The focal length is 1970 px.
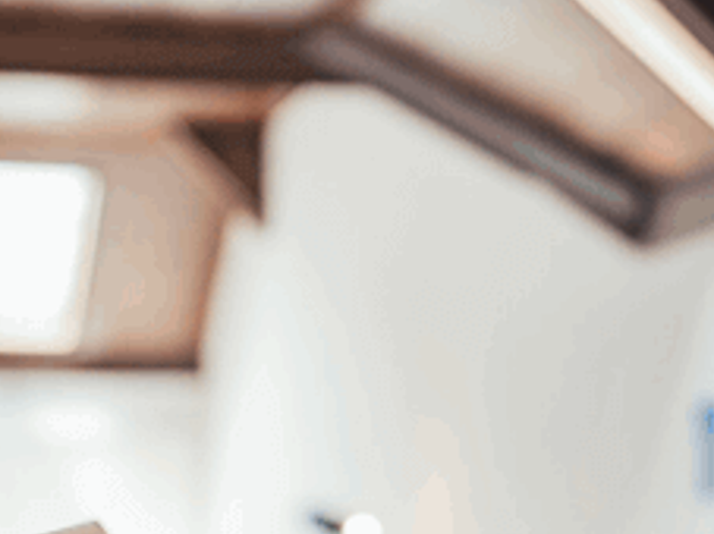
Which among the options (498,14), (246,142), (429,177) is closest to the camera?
(498,14)

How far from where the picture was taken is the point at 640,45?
7034 mm

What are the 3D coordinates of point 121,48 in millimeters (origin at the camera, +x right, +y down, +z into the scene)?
(-1013, -954, 8894)

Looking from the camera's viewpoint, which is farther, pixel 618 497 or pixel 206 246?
pixel 206 246

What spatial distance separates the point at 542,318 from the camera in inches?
328

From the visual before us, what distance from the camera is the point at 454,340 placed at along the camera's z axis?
8902mm

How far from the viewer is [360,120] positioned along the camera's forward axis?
32.0 ft

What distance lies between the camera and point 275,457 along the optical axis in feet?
36.1

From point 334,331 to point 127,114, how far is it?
71.1 inches

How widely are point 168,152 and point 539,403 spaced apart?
4.07 m

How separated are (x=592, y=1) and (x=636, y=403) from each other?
5.61ft

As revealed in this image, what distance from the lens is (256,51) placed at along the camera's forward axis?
356 inches

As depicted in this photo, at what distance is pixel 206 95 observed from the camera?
34.3 feet

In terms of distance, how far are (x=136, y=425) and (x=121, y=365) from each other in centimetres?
40

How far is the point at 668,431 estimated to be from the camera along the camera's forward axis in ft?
24.8

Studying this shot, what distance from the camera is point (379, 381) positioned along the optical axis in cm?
946

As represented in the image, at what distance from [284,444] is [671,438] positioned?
3.64 m

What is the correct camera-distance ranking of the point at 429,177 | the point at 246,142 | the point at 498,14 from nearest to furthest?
the point at 498,14
the point at 429,177
the point at 246,142

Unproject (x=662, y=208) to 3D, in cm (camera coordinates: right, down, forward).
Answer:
(121, -23, 777)

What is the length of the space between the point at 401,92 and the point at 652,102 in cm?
154

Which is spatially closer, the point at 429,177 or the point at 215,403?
the point at 429,177

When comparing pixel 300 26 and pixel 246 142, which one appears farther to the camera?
pixel 246 142

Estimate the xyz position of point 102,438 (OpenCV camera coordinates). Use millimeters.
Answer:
(-1603, 1098, 12990)
